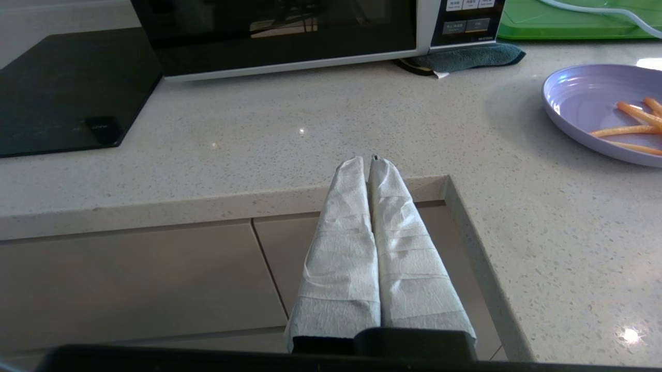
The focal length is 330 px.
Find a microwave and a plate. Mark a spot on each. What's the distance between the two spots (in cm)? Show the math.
Microwave: pixel (217, 37), depth ≈ 43.9 cm
Plate: pixel (585, 89), depth ≈ 41.7 cm
Difference across the image ≈ 47.7 cm
Depth difference = 43.9 − 41.7 = 2.2 cm
Distance = √(difference across the image² + depth difference²) = √(47.7² + 2.2²) = 47.8 cm
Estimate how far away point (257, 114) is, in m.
0.440
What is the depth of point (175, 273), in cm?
41.1
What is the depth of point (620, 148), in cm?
31.4
